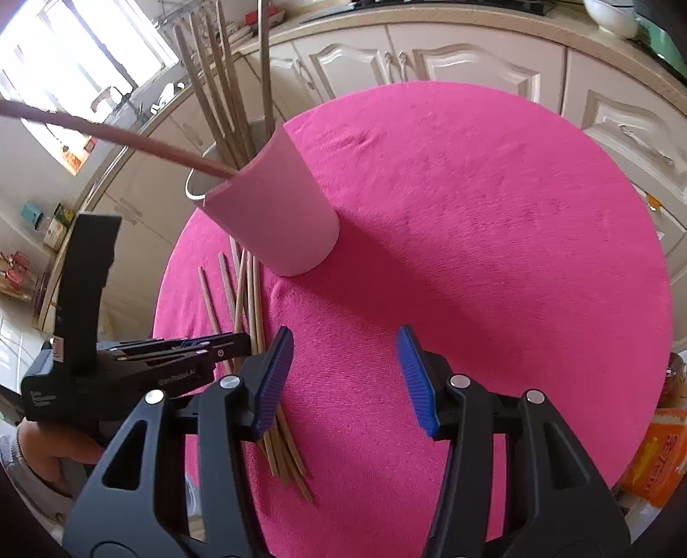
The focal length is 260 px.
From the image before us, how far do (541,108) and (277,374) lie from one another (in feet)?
1.234

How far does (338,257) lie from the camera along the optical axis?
0.704ft

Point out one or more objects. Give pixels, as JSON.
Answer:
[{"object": "white bowl", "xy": [609, 16]}]

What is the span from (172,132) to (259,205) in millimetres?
1091

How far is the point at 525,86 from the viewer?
1.113 feet

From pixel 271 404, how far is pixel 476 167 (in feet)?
0.780

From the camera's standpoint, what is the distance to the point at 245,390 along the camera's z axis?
0.242ft

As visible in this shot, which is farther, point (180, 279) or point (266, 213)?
point (180, 279)

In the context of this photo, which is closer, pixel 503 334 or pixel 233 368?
pixel 503 334

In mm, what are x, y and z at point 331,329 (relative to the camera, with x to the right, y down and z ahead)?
(-10, 47, 187)

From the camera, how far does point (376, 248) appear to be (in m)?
0.206

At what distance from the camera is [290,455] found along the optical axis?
0.494 ft

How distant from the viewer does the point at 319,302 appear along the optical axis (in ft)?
0.660

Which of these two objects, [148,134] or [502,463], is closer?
[502,463]

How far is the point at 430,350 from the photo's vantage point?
0.515 ft

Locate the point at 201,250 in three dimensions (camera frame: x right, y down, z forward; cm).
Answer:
(-17.6, -1.6, 28.9)

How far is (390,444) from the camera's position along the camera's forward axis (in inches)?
5.33
